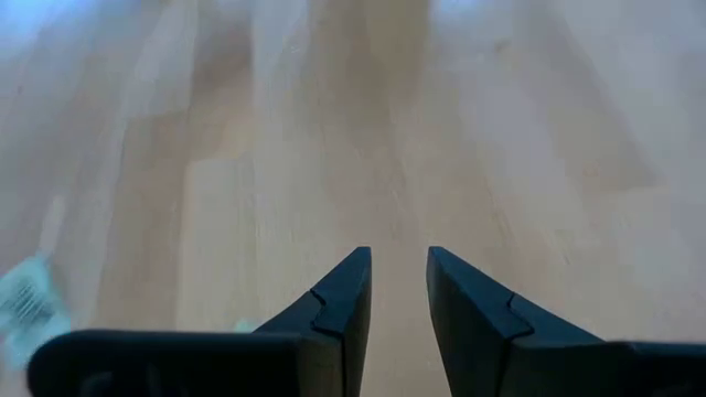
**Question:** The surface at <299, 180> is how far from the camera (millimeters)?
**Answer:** 227 millimeters

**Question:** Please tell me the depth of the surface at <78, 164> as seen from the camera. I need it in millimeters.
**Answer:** 247 millimeters

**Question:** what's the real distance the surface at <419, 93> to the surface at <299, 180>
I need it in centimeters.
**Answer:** 10.4 centimeters

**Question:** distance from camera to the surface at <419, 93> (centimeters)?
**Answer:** 24.9 centimeters

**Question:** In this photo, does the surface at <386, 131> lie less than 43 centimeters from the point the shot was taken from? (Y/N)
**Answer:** Y

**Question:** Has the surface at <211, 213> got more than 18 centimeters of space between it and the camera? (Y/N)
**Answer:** Y

